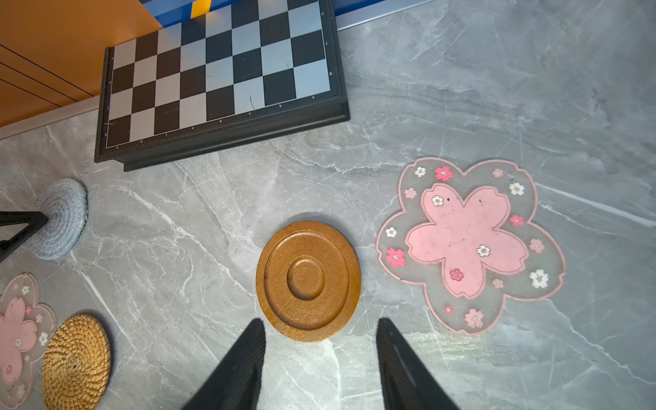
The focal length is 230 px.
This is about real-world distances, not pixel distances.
Distance of pixel (231, 193) relative to pixel (219, 93)?
Approx. 11 cm
How far is pixel (292, 355) from me, looking through this camera?
Approx. 23 cm
How far off is pixel (282, 222) from whoever took this picture?
Approx. 26 cm
If I'm looking through this camera, how far away is pixel (219, 93)?
Approx. 26 cm
What is the distance between the camera and pixel (88, 57)?
Approx. 33 cm
Tell me the distance between the camera and pixel (84, 315).
Approx. 29 cm
How far off is pixel (471, 45) from whoever took this picture?
Approx. 25 cm
Say the depth of pixel (231, 193).
Approx. 28 cm
